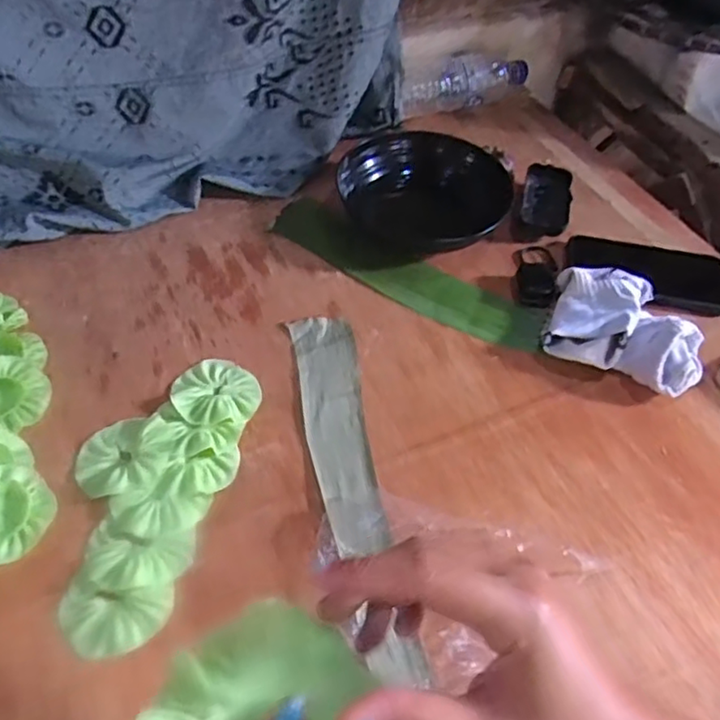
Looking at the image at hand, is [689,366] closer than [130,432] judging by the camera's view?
No

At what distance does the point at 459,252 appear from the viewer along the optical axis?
2.237ft

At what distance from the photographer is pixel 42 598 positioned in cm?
43.1

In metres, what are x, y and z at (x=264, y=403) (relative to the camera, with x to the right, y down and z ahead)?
(-0.080, 0.036, 0.541)

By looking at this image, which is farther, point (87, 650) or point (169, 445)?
point (169, 445)

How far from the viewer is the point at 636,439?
55.2cm

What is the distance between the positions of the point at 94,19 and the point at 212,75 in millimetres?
122

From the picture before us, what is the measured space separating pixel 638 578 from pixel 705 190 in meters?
0.522

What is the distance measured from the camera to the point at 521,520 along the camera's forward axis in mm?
496

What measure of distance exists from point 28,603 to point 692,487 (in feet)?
1.663

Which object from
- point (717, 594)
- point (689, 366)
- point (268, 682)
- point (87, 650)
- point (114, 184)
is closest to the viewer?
point (268, 682)

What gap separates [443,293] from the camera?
647 millimetres

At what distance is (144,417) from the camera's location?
51.7 cm

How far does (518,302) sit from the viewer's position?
0.636 meters

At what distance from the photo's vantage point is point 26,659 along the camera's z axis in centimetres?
40.4

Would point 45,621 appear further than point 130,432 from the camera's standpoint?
No

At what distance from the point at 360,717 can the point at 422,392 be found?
0.353m

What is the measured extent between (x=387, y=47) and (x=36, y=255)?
449 millimetres

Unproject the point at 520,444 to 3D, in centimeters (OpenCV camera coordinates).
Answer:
(13.6, 7.2, 54.5)

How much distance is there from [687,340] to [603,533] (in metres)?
0.202

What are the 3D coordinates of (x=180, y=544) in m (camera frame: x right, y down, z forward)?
(-0.128, 0.131, 0.458)

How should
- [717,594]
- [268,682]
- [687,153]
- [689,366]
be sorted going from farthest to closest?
[687,153], [689,366], [717,594], [268,682]

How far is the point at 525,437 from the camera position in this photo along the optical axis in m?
0.550
